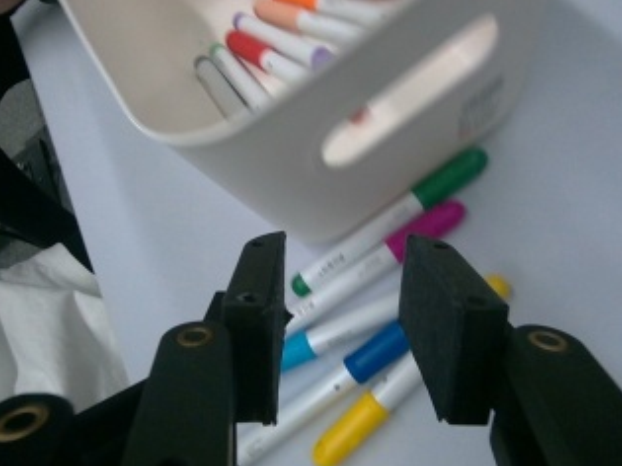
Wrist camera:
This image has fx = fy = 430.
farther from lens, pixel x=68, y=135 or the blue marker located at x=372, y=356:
Pixel x=68, y=135.
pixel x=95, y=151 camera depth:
14.1 inches.
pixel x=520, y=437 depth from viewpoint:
2.6 inches.
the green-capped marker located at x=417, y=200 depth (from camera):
9.7 inches.
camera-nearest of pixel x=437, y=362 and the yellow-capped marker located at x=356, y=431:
Pixel x=437, y=362.
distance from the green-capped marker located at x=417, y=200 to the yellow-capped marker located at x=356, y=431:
5.1 inches.
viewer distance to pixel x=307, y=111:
5.6 inches.
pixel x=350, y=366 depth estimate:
9.1 inches.
